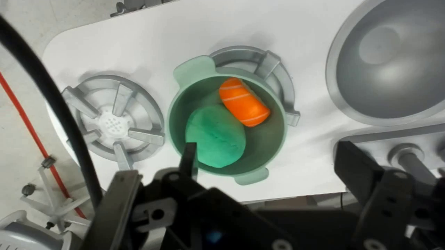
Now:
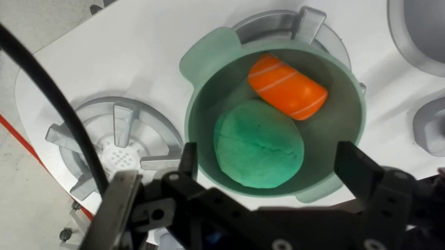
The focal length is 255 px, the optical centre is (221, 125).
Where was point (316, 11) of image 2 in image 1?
[275, 56]
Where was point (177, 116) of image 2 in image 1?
[163, 102]
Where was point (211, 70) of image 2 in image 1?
[193, 80]
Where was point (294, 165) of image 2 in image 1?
[235, 154]
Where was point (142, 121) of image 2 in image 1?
[137, 100]
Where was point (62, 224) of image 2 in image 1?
[27, 179]
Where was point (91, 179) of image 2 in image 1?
[86, 135]
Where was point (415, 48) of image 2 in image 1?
[341, 96]
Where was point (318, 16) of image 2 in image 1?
[275, 60]
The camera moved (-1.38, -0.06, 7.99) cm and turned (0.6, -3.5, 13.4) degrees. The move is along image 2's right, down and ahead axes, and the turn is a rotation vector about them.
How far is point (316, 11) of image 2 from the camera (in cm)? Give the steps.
Same point in image 1: (275, 56)
Lens distortion: small
With the camera's turn undone = (275, 56) rotated by (-0.6, 3.5, -13.4) degrees = (274, 45)
Shift in x = 274 - 316 = -42 px
Pixels from centre = 274 - 221 = 53 px
Depth = (focal length * move right - pixels from centre * move ahead) / shift = (255 * (-1.38) - 53 * 7.99) / (-42) = (-351.9 - 423.47) / (-42) = -775.37 / (-42) = 18.5 cm
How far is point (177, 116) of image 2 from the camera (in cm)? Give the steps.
Same point in image 1: (163, 102)
Lens distortion: small
With the camera's turn undone = (163, 102) rotated by (-0.6, 3.5, -13.4) degrees = (176, 117)
Shift in x = 176 - 177 = -1 px, too small to triangulate
Depth: about 25.3 cm
